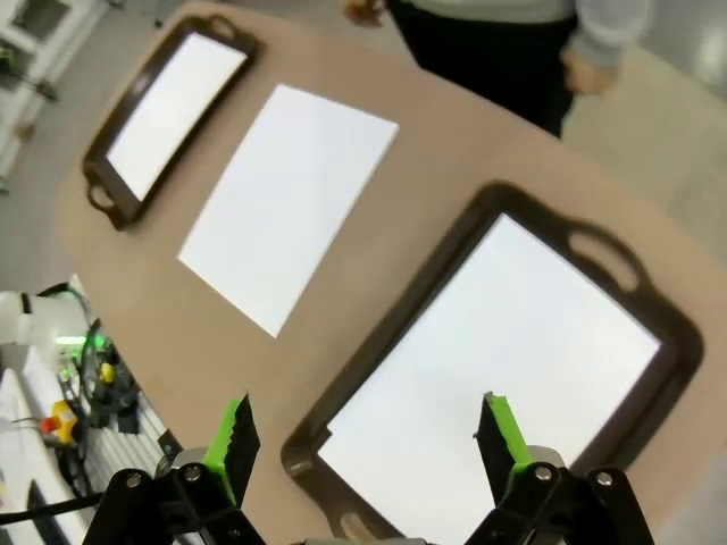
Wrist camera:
viewer distance to the white sheet at pixel column 202, row 63 (mm) = 609
the paper at pixel column 299, row 170 longest visible dimension (mm) = 293
straight-line distance the paper at pixel column 299, row 170 to the white sheet at pixel column 202, row 63 (mm) = 335
